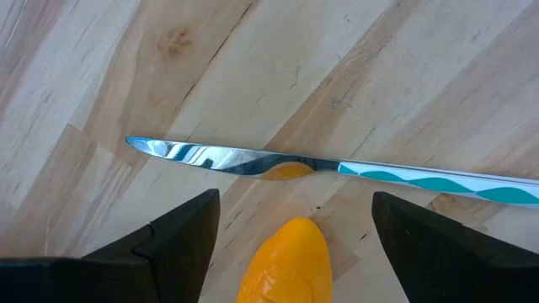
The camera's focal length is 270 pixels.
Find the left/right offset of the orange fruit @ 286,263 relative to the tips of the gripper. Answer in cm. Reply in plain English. For the orange fruit @ 286,263: 0.3 cm left.
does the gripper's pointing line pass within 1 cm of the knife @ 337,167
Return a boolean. false
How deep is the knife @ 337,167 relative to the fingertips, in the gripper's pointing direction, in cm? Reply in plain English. 3.7 cm ahead.
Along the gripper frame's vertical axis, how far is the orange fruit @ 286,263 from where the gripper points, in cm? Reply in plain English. Jog 3.5 cm down.
